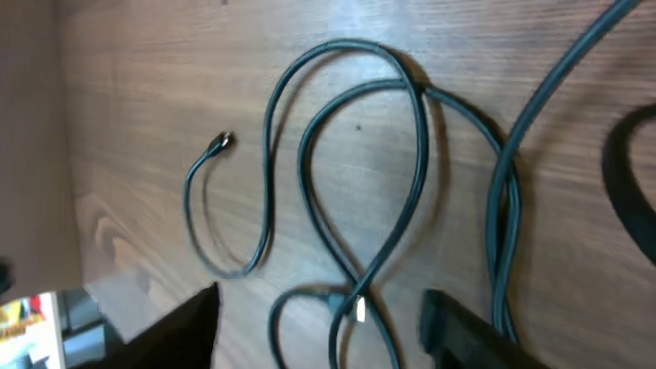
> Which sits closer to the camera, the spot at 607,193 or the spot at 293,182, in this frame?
The spot at 607,193, I think.
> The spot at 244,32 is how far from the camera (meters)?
Around 0.251 metres.
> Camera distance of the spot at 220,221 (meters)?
Depth: 0.309 metres.
